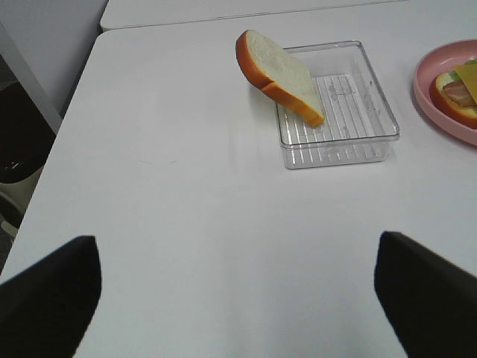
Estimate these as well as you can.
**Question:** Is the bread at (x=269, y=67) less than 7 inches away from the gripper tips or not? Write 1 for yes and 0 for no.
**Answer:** 0

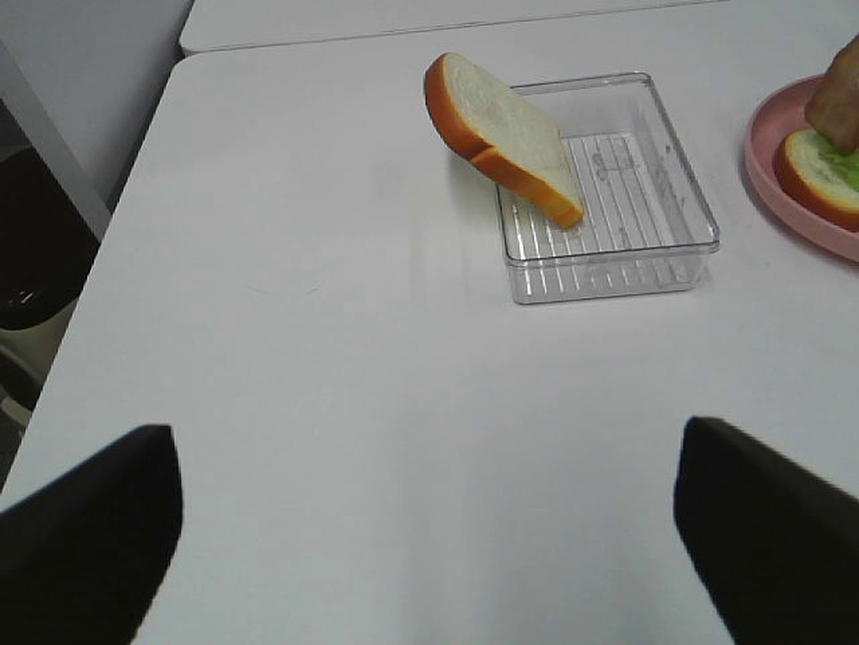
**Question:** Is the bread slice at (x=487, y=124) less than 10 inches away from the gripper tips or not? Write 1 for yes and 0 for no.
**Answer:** 0

